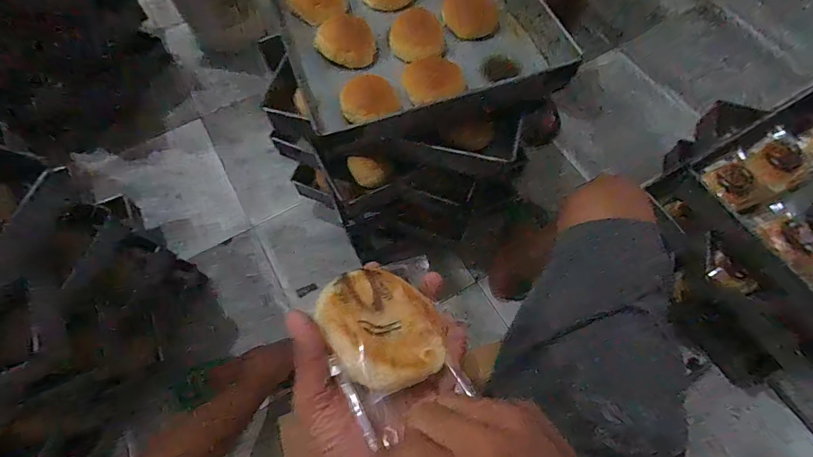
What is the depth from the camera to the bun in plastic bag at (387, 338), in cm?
30.6
